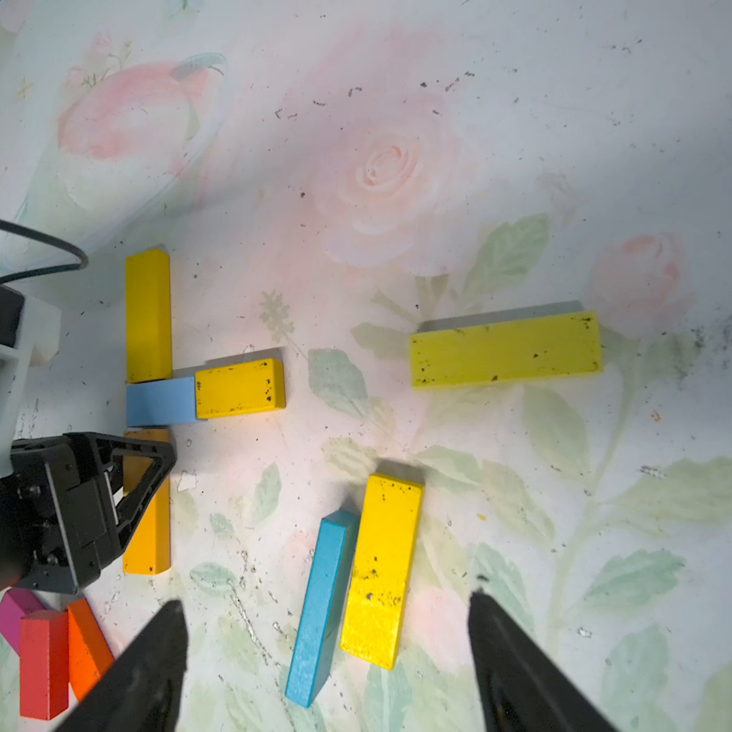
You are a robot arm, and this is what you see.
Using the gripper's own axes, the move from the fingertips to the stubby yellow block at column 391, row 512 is 0.04 m right, 0.07 m down and 0.11 m forward.
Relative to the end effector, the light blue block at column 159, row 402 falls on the left.
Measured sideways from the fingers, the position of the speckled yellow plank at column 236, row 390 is 0.05 m left.
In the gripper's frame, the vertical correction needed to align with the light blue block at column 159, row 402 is 0.05 m down.
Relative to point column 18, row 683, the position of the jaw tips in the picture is higher.
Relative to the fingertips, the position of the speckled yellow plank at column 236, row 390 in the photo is higher.
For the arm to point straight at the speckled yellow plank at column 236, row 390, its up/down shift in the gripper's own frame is 0.04 m down.
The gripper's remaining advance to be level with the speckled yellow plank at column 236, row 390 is 0.17 m.
